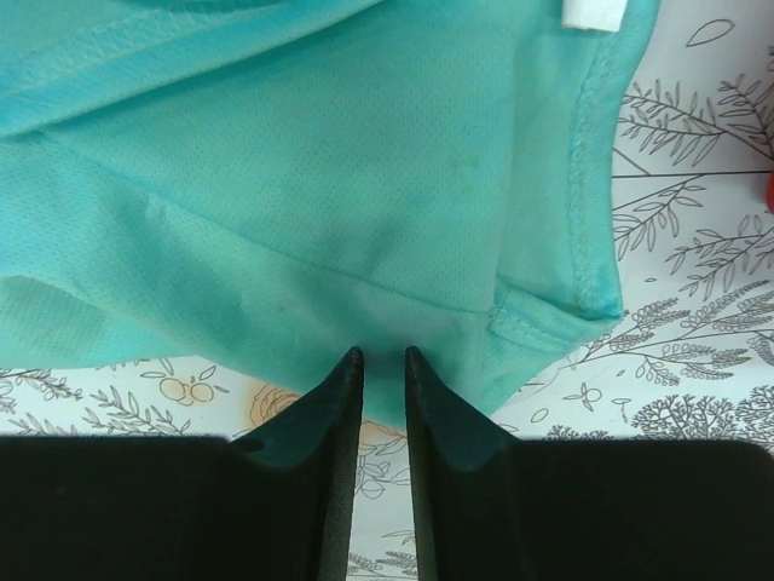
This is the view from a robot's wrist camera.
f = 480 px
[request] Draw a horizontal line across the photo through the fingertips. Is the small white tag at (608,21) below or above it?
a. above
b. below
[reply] a
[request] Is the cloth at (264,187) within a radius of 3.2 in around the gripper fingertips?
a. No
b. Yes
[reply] b
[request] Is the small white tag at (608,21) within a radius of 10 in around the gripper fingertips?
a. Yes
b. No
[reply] a
